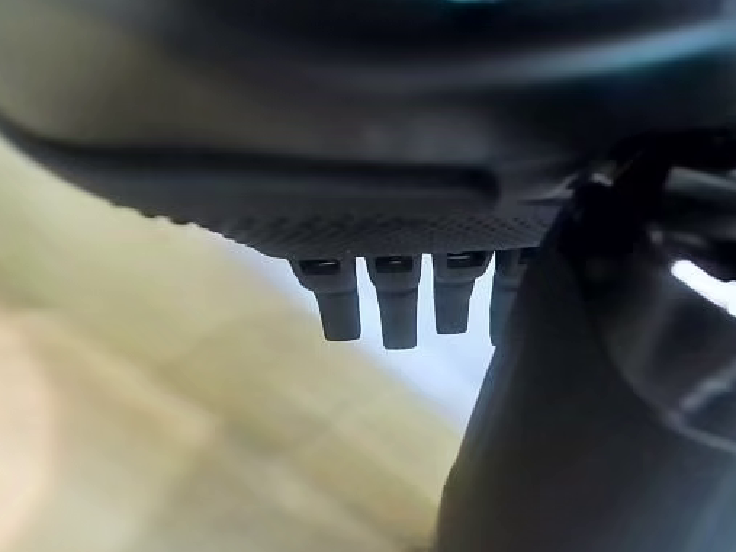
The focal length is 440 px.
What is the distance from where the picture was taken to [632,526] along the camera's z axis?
51 millimetres

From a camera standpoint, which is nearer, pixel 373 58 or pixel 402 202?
pixel 373 58

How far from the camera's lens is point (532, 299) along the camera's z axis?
60 mm

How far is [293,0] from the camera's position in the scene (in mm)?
41

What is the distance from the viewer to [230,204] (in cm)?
6.8

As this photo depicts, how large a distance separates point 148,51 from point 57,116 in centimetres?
1.7

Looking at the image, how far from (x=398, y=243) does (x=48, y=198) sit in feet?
0.651

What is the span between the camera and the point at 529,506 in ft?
0.197

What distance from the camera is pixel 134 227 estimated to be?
0.222 m

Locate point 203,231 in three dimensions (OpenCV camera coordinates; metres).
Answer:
(-0.078, -0.021, 0.225)

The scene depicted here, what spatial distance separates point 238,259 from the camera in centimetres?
22.9

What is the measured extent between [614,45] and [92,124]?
56 millimetres

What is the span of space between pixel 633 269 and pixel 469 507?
0.048m

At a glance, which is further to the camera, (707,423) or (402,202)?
(402,202)

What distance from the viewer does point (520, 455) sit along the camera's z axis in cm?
6.1

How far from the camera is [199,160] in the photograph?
6.0 centimetres

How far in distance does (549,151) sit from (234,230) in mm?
53

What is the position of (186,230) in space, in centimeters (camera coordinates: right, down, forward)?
(-8.5, -2.1, 22.5)

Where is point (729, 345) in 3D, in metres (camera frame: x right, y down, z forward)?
(0.037, 0.007, 0.041)
